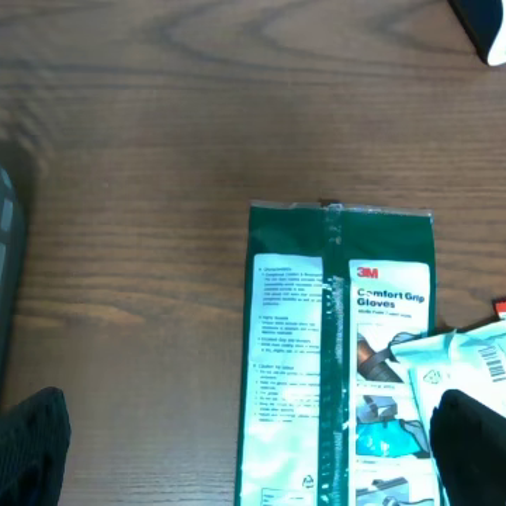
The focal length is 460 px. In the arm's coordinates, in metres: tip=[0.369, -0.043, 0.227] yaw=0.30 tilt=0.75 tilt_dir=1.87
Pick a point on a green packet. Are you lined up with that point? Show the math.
Green packet: pixel (342, 273)
Where the gripper would land if it went straight down: (244, 397)
Offset right in the image ≈ 0.070 m
Offset up in the image ≈ 0.087 m
Image right, in the arm's axes = (cos(yaw), sin(yaw)) = (cos(0.30), sin(0.30)) = (0.955, 0.296)
Image up, in the arm's axes = (-sin(yaw), cos(yaw)) = (-0.296, 0.955)
Move = offset right × image right + offset up × image up = 0.070 × (0.955, 0.296) + 0.087 × (-0.296, 0.955) = (0.041, 0.104) m
Goal = tip + move = (0.369, -0.043) + (0.041, 0.104) = (0.410, 0.061) m
Distance to move = √(0.041² + 0.104²) = 0.112 m
Lined up (within 0.02 m)? 0.112 ≥ 0.02, so no
